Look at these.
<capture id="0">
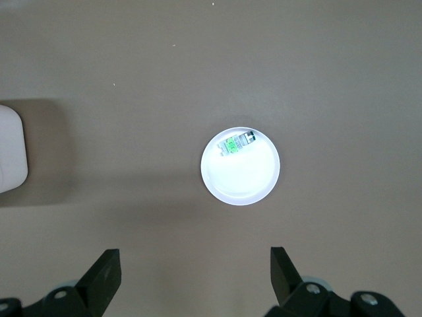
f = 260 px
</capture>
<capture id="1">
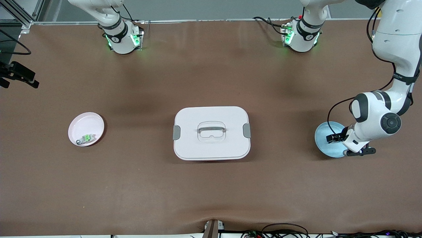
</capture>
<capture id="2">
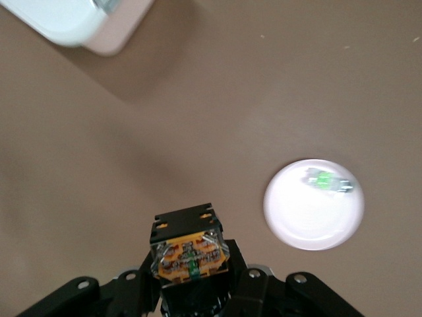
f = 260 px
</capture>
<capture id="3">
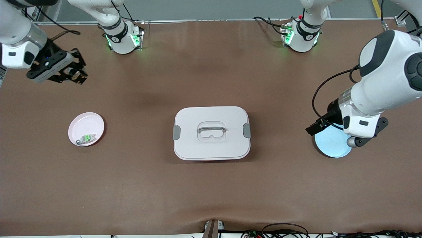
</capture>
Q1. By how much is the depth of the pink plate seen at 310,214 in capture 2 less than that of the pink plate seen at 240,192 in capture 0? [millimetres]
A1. 92 mm

